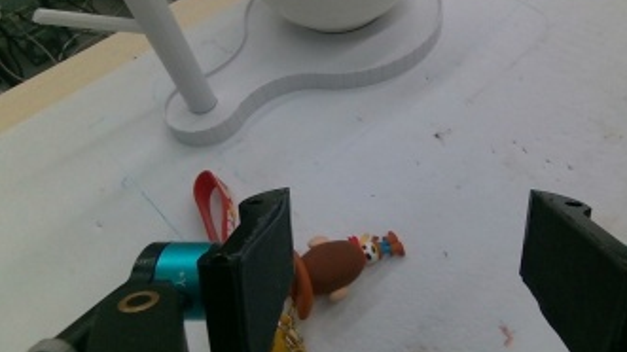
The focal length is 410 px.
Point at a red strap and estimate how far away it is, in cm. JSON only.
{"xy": [213, 199], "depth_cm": 26.5}
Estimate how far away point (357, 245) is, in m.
0.229
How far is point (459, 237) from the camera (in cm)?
24.4
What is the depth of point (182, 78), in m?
0.266
